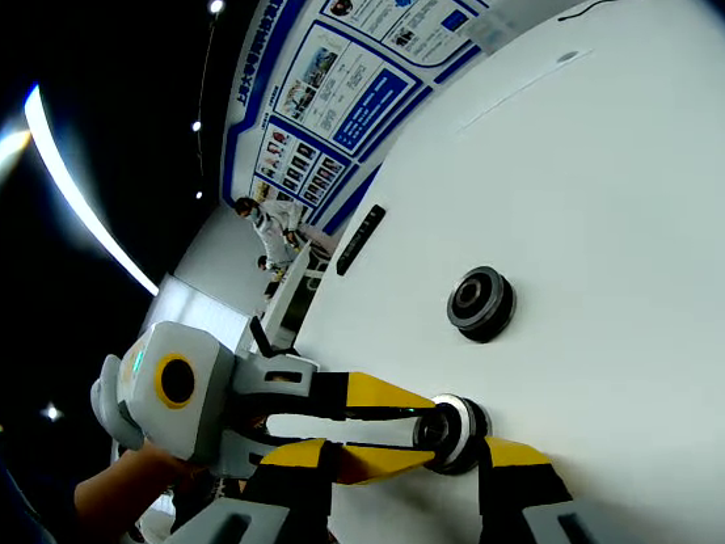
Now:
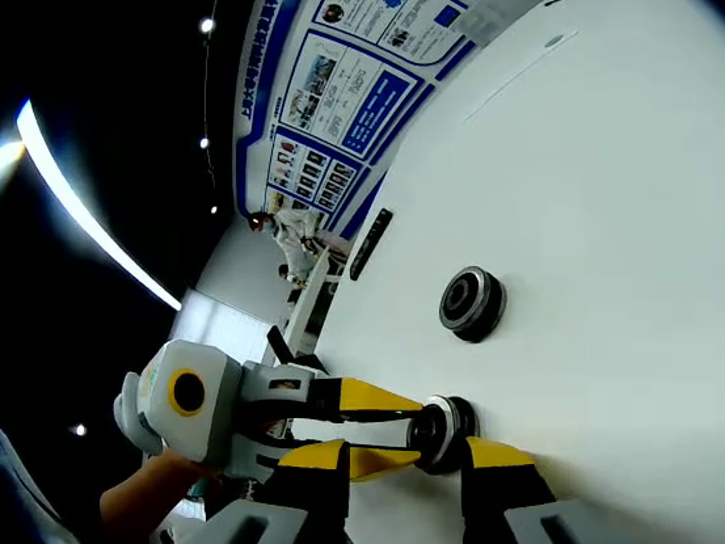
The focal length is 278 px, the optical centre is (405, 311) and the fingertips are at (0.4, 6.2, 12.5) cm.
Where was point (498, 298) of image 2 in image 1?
[510, 299]
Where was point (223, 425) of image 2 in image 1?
[212, 419]
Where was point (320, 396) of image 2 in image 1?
[322, 391]
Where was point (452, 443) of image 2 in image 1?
[468, 443]
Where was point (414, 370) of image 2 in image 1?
[415, 368]
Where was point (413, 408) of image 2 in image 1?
[427, 406]
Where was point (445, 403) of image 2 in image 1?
[458, 401]
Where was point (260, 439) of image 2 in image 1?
[252, 436]
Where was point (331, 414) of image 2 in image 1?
[333, 411]
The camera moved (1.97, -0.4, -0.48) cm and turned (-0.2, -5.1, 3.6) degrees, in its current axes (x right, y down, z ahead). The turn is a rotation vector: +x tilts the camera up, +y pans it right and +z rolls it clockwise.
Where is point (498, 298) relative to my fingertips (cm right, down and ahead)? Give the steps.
Match in image 1: (510, 299)
Lens distortion: small
Corrected for the turn = (510, 299) rotated by (0.2, 5.1, -3.6) degrees = (538, 290)
Disparity in x = 538 - 498 = 40 px
Pixels from centre = 538 - 405 = 133 px
Depth = (focal length * move right - pixels from centre * move ahead) / disparity = (278 * 1.97 - 133 * (-0.48)) / 40 = (547.66 - (-63.84)) / 40 = 611.5 / 40 = 15.3 cm
Right of the camera ~ 5.4 cm
Down from the camera ~ -0.8 cm
Offset = (right, down, depth) - fingertips = (5.4, -0.8, 15.3) - (0.4, 6.2, 12.5) = (5.0, -7.0, 2.8) cm
If I closed now, would that point be between the fingertips? no
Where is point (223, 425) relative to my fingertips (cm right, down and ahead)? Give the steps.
Match in image 1: (212, 419)
Lens distortion: too large to triangulate
Depth by eye ~ 13.5 cm
Right of the camera ~ -11.3 cm
Down from the camera ~ 7.1 cm
Offset = (right, down, depth) - fingertips = (-11.3, 7.1, 13.5) - (0.4, 6.2, 12.5) = (-11.7, 0.9, 1.0) cm
If I closed now, would that point be between the fingertips? no
